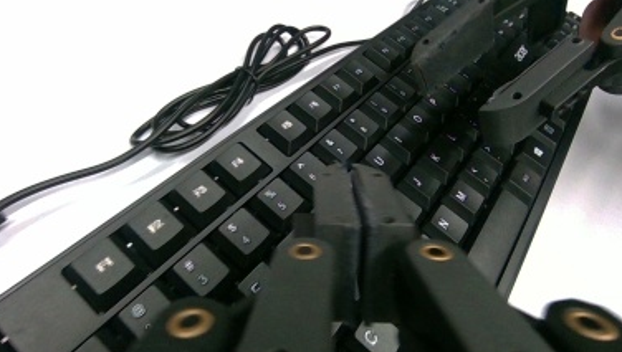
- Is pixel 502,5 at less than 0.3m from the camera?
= Yes
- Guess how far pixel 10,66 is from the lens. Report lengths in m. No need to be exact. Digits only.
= 0.17
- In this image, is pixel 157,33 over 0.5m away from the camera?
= No
